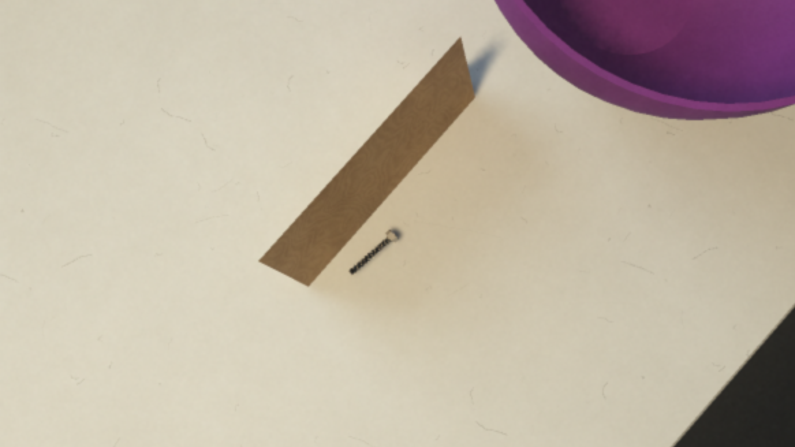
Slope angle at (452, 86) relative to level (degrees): 74 degrees
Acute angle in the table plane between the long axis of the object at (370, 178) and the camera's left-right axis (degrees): 49 degrees
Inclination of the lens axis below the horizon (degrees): 84 degrees
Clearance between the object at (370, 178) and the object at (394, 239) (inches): 0.4 inches
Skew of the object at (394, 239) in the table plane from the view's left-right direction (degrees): 41 degrees
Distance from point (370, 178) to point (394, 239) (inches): 1.5 inches
